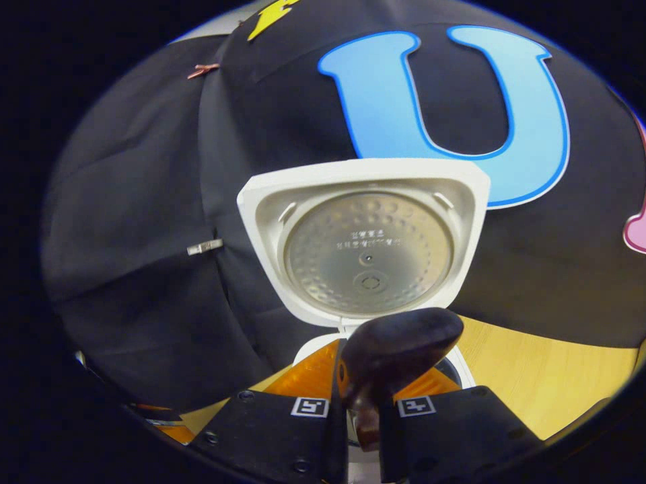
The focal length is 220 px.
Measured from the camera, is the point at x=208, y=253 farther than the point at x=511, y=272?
Yes
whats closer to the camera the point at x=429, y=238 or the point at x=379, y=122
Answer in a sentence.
The point at x=429, y=238 is the nearer one.
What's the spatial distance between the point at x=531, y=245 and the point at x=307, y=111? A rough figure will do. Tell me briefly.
Close to 38cm.
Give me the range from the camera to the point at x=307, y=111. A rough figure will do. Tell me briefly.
Looks like 26cm.
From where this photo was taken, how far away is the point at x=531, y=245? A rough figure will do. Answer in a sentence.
It's 18cm away.
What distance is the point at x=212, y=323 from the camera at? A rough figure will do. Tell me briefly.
Depth: 54cm.
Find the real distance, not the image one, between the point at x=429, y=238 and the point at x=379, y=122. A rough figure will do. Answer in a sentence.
It's about 18cm.
